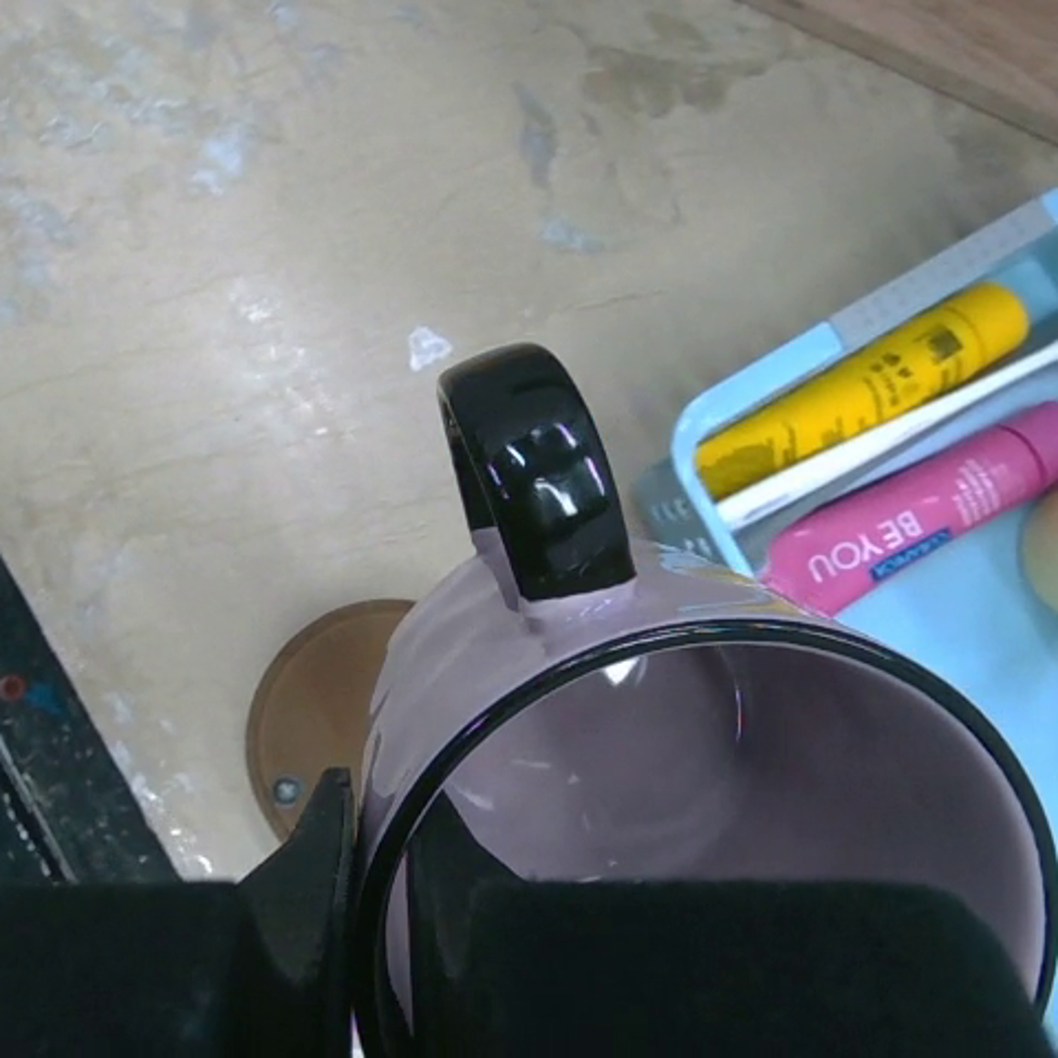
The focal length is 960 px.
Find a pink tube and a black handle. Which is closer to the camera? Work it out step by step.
Pink tube: at (873, 530), depth ≈ 34.6 cm
Black handle: at (536, 483), depth ≈ 11.1 cm
Comparison: 11.1 < 34.6
Answer: black handle
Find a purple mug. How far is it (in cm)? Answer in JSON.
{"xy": [660, 728], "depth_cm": 16.3}
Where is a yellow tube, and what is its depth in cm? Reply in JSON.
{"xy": [937, 351], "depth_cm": 34.2}
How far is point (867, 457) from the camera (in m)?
0.345
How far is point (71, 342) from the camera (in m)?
0.365
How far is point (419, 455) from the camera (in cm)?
36.7
